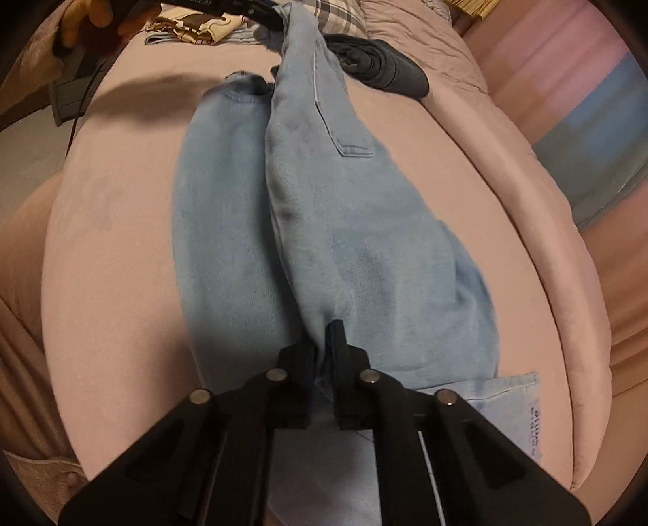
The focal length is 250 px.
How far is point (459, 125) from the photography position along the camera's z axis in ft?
1.59

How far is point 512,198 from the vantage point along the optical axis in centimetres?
42.5

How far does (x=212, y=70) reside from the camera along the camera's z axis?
322mm

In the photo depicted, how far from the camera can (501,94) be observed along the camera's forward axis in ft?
2.61
